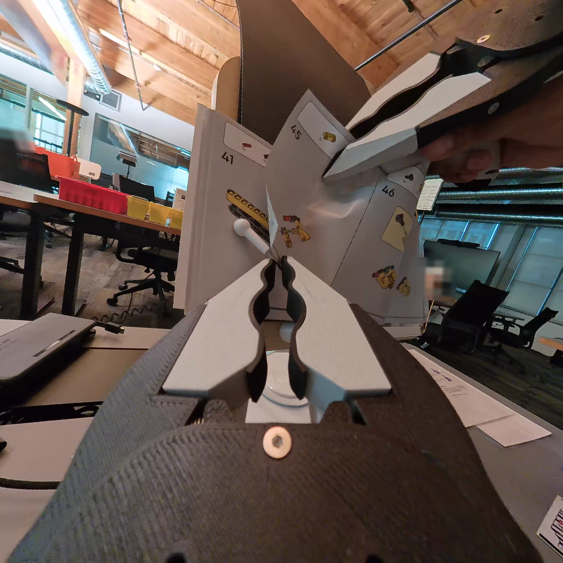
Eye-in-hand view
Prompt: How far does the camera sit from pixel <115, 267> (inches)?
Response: 110.2

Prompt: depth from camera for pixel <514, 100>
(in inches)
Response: 4.9

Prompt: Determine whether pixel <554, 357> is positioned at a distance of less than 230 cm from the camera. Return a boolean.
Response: False

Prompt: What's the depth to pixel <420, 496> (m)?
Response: 0.043

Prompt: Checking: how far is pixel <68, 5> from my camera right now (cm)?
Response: 271.2

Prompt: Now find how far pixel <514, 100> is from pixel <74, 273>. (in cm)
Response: 192.8

